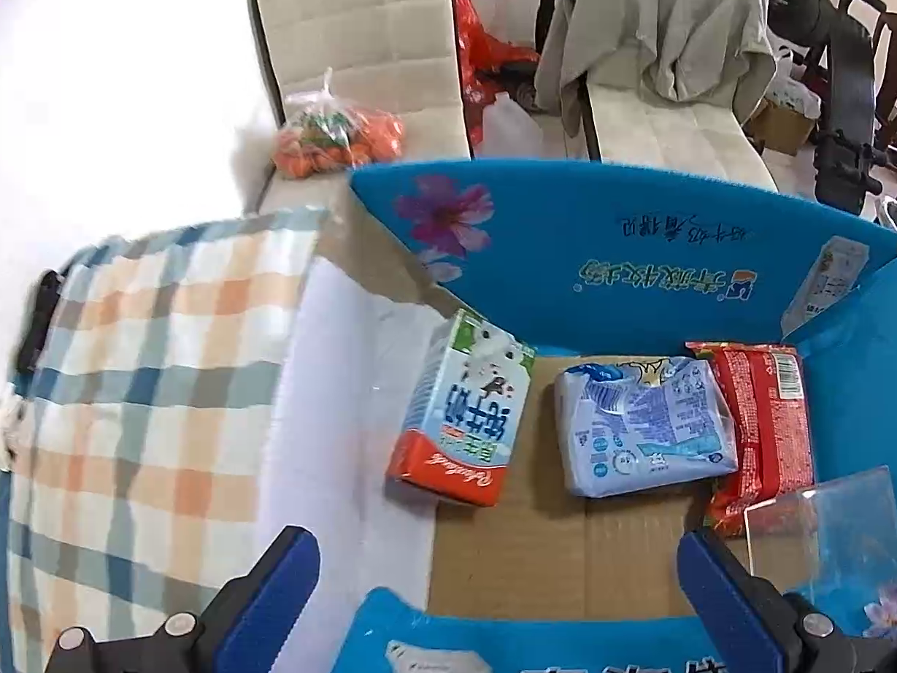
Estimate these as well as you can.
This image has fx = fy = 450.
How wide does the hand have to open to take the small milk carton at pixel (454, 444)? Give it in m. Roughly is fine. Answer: About 0.05 m across.
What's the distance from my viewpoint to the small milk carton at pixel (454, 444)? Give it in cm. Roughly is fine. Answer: Looks like 20 cm.
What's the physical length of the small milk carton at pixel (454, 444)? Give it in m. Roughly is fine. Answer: 0.08 m.
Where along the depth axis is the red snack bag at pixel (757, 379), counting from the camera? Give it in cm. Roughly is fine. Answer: It's about 22 cm away.
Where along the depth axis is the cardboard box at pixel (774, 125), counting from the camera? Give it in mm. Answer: 1263 mm from the camera.
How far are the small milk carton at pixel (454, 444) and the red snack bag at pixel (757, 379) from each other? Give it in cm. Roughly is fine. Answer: Looks like 17 cm.
